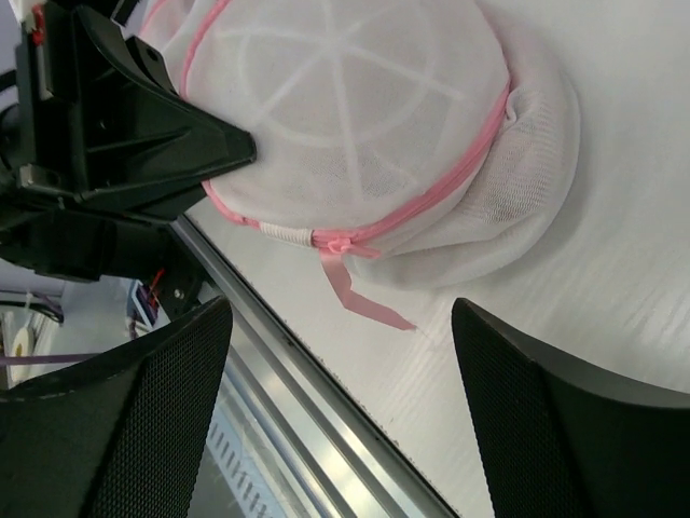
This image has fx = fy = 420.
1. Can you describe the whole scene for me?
A white mesh pouch with pink edging, a pink zip and a ribbon-like pull rests on a light-coloured surface. Two dark, ridged gripper fingers reach in from the bottom, and a black mechanical part juts in from the left, overlapping the pouch. A metallic edge runs diagonally along the surface, with some cables and blurry objects beyond it on the left.
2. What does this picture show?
A white mesh pouch with pink trim and a zip lies on a pale surface, seen from a robot's wrist or hand-held gripper with dark fingers in view.
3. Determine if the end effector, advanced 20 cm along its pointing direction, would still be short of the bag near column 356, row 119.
no
